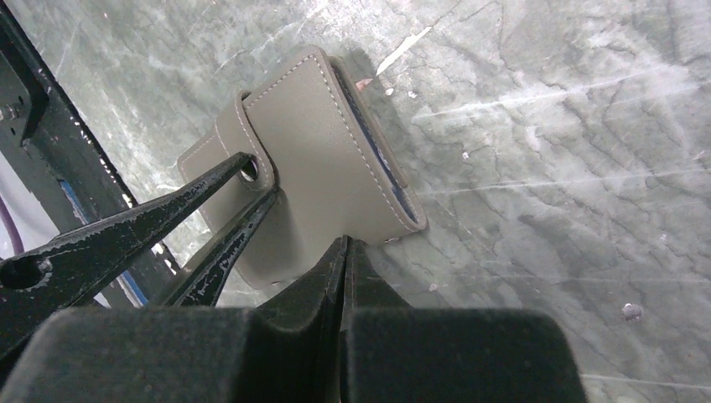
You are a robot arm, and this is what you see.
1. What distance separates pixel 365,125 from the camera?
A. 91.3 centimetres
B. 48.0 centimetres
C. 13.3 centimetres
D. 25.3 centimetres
C. 13.3 centimetres
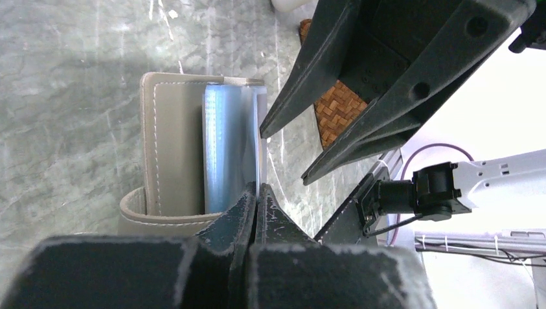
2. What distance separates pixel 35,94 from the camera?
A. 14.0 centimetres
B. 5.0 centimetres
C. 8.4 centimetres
A. 14.0 centimetres
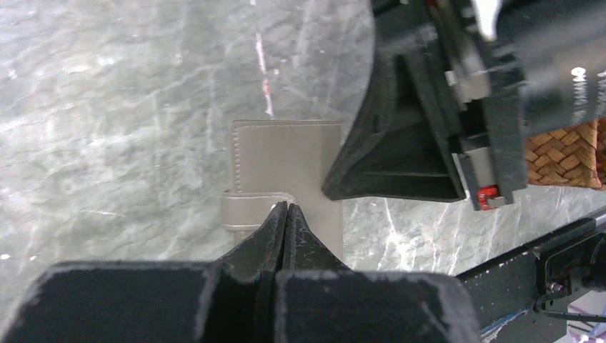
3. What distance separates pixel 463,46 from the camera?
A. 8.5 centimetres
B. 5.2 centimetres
A. 8.5 centimetres
